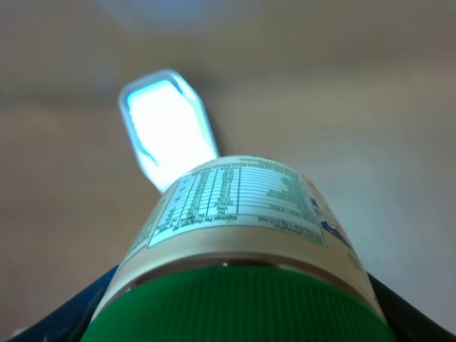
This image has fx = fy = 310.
To get my fingers lined up with the white scanner, which way and how far do I move sideways?
left by 95 mm
If the gripper moves 200 mm in the direction it points, is it still short of the white scanner, or not? Answer yes or no.
yes
The jar: how far above or below the gripper axis, as the wrist camera sees it?
up by 30 mm
